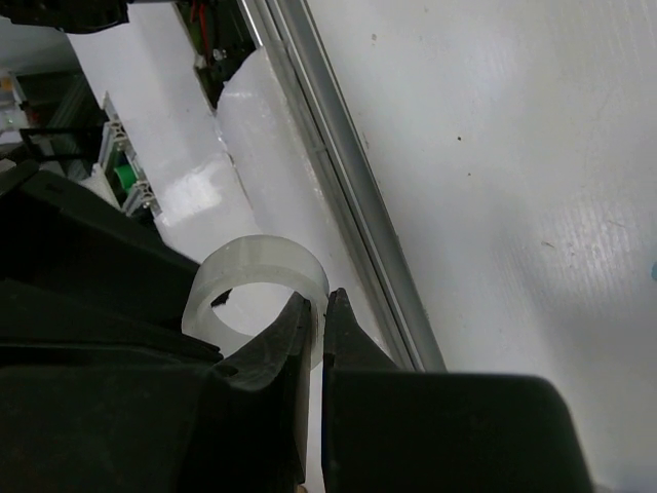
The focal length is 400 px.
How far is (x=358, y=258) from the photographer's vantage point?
0.354m

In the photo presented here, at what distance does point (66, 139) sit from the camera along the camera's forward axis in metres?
2.177

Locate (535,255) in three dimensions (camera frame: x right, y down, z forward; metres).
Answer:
(0.110, 0.006, 0.223)

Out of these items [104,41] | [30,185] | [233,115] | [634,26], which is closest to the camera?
[30,185]

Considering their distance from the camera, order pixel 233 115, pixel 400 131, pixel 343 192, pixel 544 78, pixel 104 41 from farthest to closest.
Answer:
pixel 104 41, pixel 233 115, pixel 343 192, pixel 400 131, pixel 544 78

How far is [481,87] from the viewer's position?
21.0 cm

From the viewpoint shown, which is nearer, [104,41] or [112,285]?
[112,285]

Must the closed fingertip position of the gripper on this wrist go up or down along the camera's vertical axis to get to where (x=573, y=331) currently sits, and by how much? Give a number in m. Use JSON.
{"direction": "down", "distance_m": 0.030}

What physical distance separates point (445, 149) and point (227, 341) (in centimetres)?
17.1

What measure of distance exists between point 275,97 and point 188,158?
0.264 metres

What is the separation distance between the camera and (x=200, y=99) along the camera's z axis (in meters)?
0.458

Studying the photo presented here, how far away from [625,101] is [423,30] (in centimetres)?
10.9

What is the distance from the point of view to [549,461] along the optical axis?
29mm

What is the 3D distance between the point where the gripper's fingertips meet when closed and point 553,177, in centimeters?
13.5

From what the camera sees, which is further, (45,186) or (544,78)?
(544,78)

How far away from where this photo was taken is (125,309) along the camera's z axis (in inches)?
5.94

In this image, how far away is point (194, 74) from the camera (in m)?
0.448

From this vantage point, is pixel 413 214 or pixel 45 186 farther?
pixel 413 214

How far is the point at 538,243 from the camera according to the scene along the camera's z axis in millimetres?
220

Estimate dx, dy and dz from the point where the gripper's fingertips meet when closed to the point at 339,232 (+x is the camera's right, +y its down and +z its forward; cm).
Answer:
(0.7, -2.9, 19.9)

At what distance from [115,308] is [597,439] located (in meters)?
0.270

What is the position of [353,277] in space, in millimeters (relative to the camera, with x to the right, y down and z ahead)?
(14, 30, 356)

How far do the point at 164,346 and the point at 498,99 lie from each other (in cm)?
19.1

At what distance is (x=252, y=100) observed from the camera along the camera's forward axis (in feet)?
1.205

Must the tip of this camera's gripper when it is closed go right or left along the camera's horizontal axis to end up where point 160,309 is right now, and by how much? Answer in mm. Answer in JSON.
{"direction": "left", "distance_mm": 61}

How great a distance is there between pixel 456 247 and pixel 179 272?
17.9 cm

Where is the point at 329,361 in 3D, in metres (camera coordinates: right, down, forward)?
(-0.002, 0.024, 0.082)
